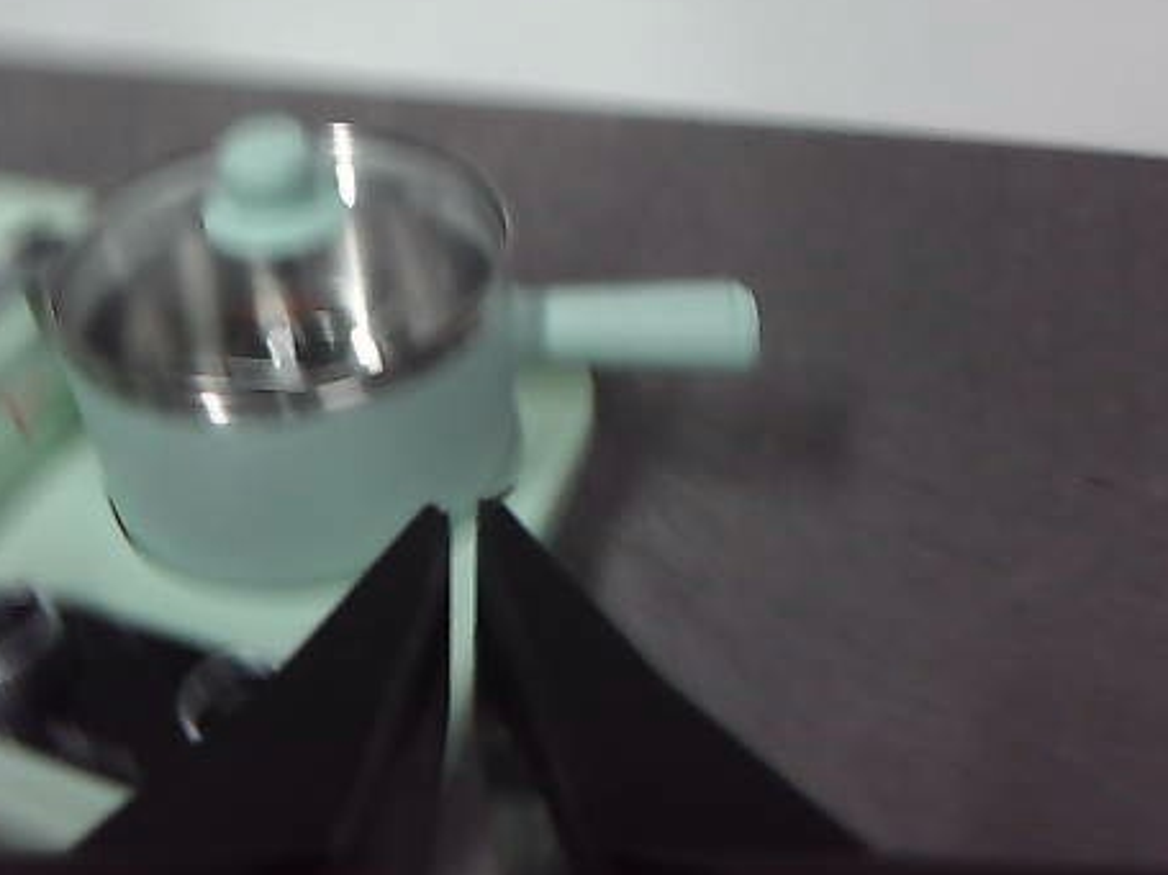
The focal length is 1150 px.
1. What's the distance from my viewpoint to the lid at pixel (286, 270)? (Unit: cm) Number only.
38
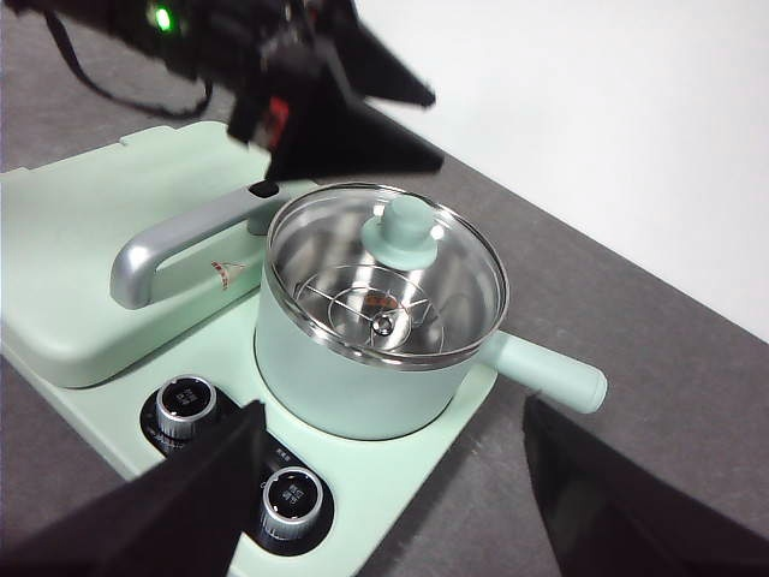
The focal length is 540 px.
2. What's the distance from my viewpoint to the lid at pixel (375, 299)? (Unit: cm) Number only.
40
